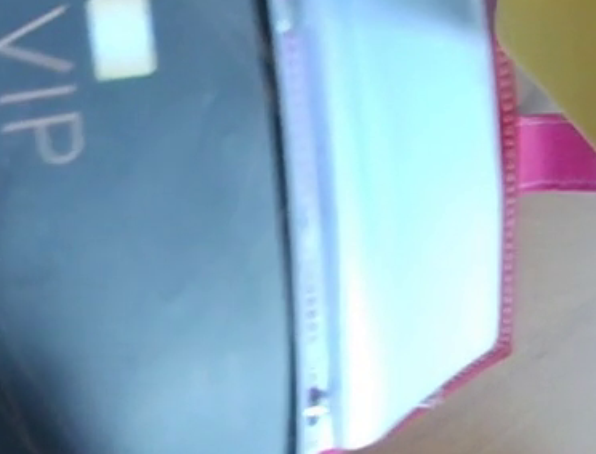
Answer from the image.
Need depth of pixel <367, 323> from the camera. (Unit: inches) Roughly 4.9 in from the viewpoint.
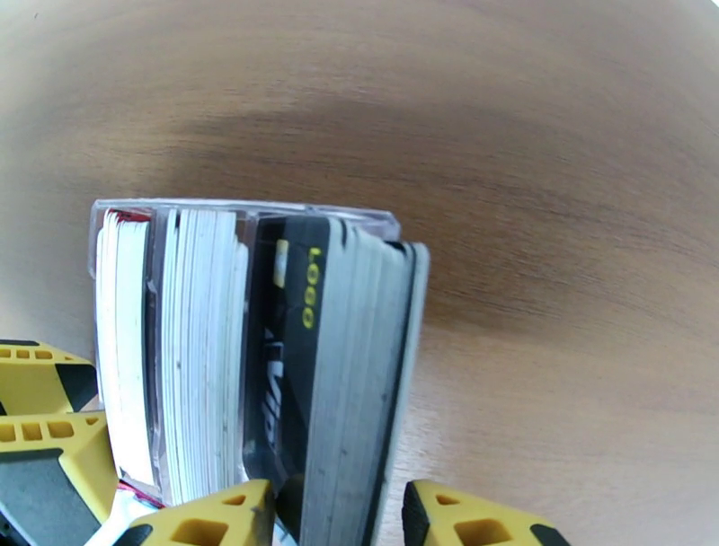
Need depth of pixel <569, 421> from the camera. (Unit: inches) Roughly 5.6 in from the viewpoint.
